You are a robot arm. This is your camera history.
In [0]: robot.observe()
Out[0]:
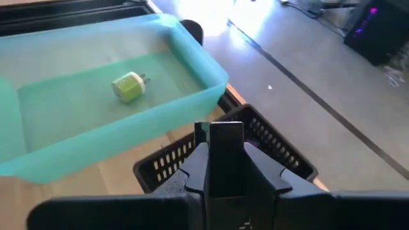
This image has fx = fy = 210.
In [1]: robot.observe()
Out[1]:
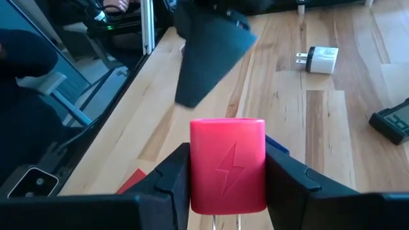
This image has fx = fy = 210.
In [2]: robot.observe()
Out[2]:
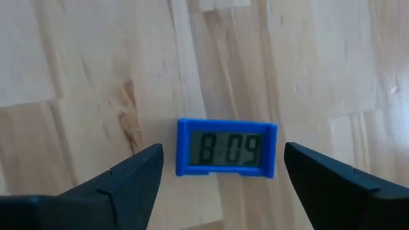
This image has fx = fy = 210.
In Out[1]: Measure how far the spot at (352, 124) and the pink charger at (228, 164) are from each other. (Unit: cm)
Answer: Roughly 21 centimetres.
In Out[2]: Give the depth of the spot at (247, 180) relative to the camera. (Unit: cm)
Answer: Roughly 15 centimetres.
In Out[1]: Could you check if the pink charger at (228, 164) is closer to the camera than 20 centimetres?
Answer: Yes.
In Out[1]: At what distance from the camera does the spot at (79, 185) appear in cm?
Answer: Roughly 29 centimetres.
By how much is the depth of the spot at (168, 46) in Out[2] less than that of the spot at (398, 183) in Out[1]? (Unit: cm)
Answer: 5 centimetres.
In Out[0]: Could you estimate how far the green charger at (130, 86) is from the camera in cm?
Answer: Roughly 28 centimetres.
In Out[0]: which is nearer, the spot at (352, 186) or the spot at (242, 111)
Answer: The spot at (242, 111).
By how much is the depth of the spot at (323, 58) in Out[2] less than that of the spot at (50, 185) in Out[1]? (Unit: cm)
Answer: 13 centimetres.
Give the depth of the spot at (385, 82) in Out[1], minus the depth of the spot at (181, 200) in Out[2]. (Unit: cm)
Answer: 11 centimetres.
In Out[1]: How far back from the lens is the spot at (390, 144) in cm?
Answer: Roughly 21 centimetres.
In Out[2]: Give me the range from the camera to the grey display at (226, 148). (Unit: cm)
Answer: Roughly 13 centimetres.
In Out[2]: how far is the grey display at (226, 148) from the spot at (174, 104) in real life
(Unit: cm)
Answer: Roughly 5 centimetres.
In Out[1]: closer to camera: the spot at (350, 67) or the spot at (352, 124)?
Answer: The spot at (352, 124).
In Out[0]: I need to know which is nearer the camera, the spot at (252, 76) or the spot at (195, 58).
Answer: The spot at (195, 58).
